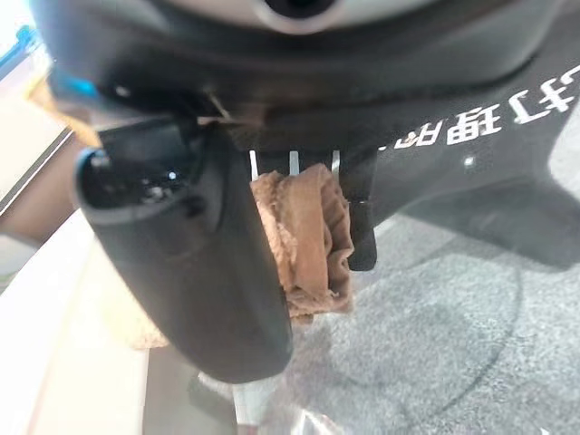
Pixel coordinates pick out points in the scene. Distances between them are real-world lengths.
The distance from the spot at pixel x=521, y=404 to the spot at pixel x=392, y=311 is 0.180 meters.
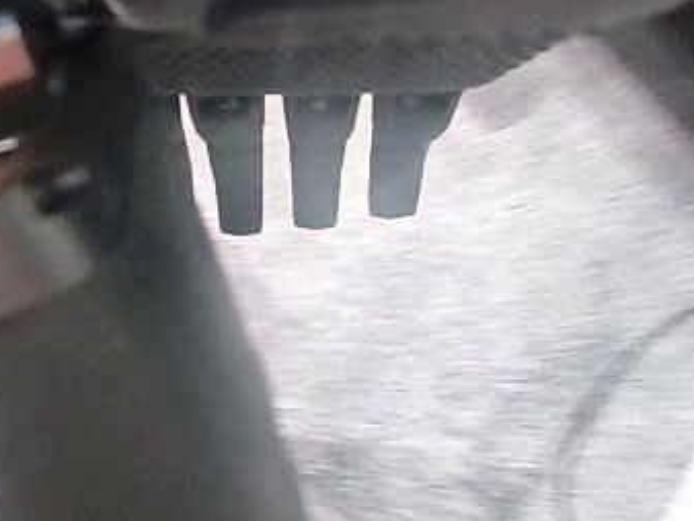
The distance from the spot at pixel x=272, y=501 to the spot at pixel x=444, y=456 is 0.448 meters.
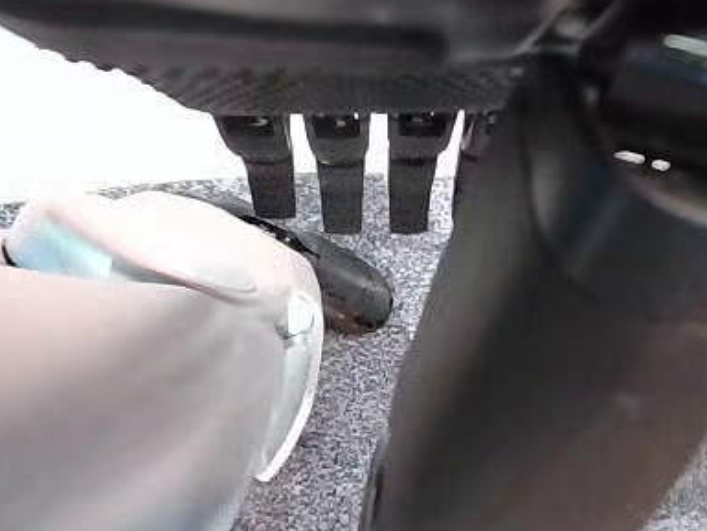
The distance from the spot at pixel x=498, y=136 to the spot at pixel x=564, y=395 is 0.030 meters.
